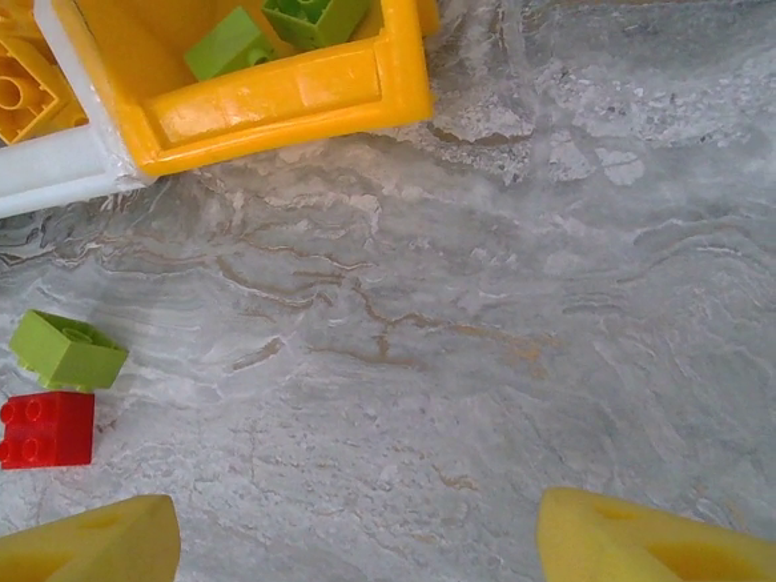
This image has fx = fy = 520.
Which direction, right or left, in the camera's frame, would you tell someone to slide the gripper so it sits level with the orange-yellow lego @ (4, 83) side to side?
left
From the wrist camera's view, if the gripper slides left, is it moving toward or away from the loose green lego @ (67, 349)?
toward
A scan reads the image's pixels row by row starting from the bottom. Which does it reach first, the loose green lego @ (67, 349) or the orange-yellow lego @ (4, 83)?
the loose green lego
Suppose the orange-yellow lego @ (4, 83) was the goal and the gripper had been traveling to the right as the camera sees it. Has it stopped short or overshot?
overshot
